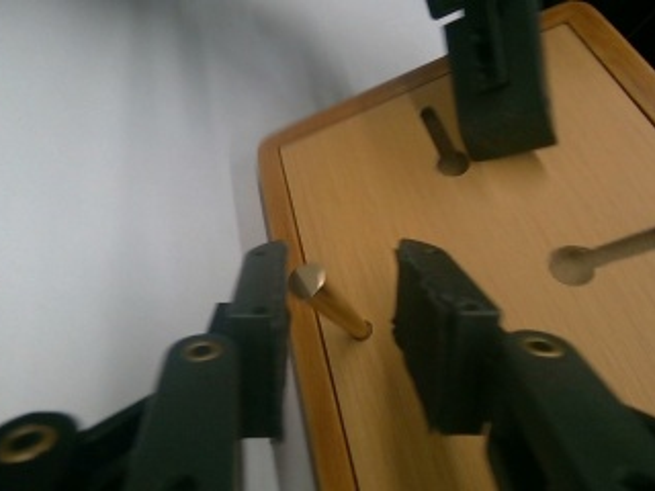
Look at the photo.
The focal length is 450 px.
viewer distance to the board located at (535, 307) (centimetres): 10.1
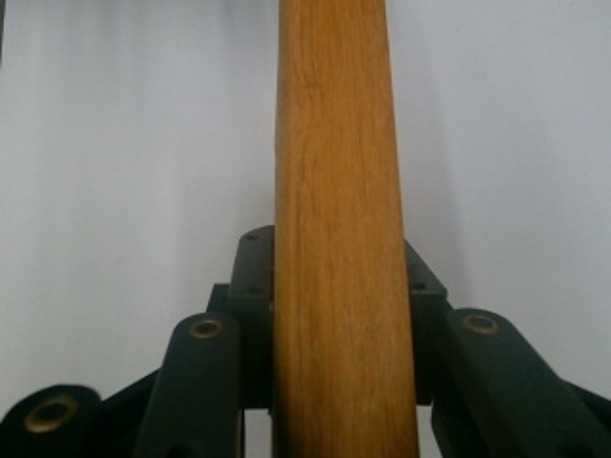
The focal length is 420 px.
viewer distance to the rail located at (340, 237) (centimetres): 7.5
